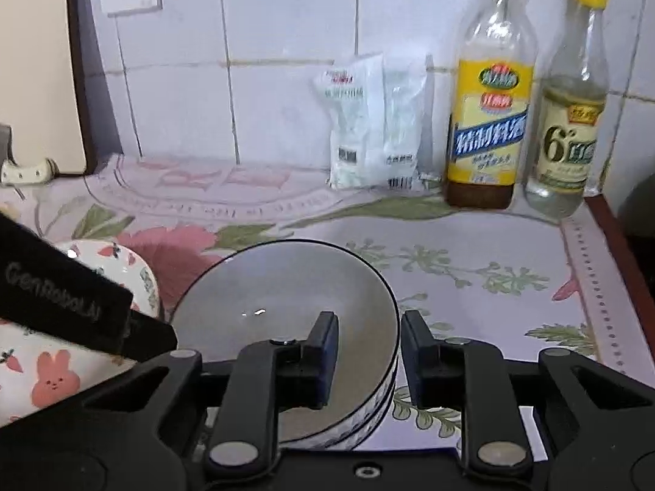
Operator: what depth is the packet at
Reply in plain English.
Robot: Approximately 455mm.
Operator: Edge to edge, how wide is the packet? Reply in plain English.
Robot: Around 93mm, I'd say.
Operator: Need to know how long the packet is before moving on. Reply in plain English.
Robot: Roughly 139mm at its longest.
